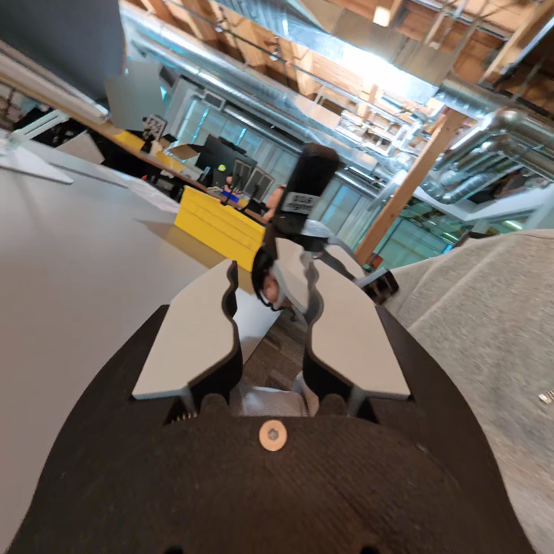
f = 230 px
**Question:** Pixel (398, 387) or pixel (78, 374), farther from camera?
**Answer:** My answer is pixel (78, 374).

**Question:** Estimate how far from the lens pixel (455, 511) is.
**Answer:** I'd estimate 4.0 cm.

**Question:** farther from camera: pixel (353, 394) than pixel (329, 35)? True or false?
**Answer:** false

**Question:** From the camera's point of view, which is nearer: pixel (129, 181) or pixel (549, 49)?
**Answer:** It's pixel (129, 181).

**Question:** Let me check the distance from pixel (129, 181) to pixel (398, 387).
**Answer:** Roughly 95.9 cm in a straight line.

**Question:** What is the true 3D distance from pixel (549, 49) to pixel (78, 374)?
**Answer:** ~391.0 cm

